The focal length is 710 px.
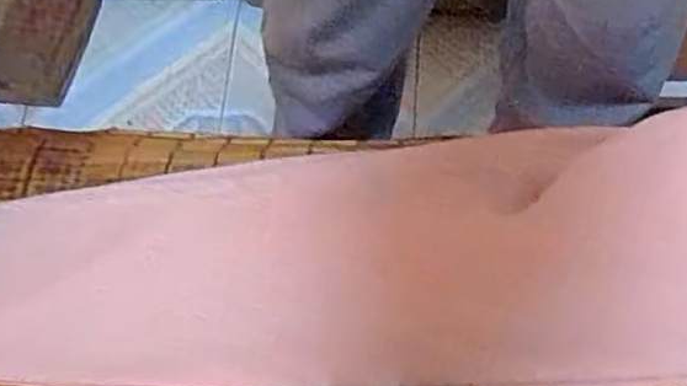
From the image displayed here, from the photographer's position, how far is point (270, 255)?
51.0 centimetres

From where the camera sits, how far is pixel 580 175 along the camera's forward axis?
44.8 centimetres

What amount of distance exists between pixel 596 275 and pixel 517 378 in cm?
8.5

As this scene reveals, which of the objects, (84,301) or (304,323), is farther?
(84,301)

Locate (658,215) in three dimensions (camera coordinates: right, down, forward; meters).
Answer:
(0.213, 0.014, 0.450)

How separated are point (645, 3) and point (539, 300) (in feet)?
0.87

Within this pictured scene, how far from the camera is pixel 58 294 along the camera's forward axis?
20.68 inches

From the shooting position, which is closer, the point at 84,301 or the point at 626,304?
the point at 626,304

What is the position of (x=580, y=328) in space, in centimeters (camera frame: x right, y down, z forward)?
(15.2, 8.7, 43.1)

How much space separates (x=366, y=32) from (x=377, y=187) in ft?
0.64

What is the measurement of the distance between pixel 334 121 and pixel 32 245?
1.001ft

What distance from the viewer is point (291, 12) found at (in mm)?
659

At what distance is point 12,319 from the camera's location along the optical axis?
1.708 ft

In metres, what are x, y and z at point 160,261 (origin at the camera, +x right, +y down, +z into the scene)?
(-0.117, 0.049, 0.527)

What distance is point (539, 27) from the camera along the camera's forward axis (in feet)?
2.11

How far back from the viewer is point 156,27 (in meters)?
1.36

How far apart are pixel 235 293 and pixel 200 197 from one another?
7.9 centimetres

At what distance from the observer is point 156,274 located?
52.4 centimetres

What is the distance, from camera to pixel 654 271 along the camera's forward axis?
1.447ft

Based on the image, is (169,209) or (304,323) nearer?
(304,323)

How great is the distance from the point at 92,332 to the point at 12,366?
4.9 cm
